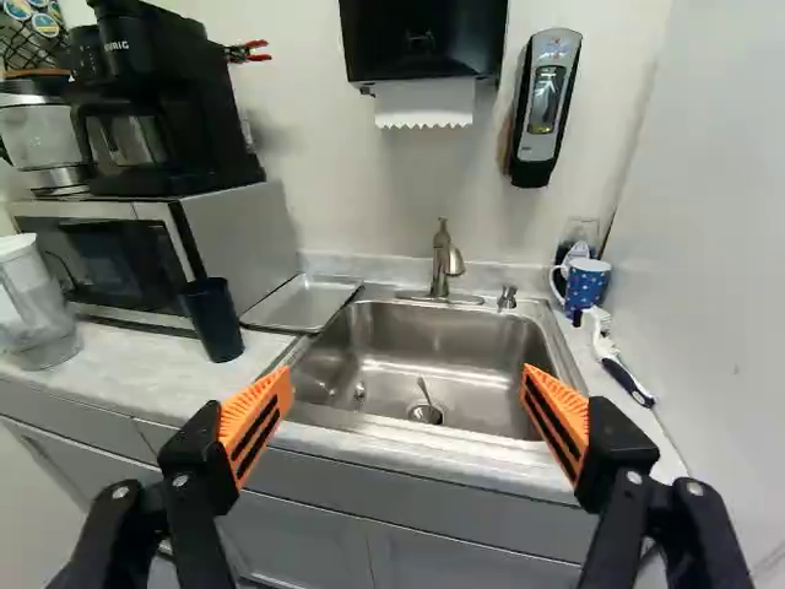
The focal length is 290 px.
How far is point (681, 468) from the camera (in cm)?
39.9
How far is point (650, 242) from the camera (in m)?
0.548
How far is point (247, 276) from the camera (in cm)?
74.4
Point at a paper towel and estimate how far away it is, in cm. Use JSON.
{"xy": [434, 101], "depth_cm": 56.6}
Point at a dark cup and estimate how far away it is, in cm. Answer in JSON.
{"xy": [209, 303], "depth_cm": 55.1}
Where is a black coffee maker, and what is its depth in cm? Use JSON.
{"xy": [153, 109], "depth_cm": 60.0}
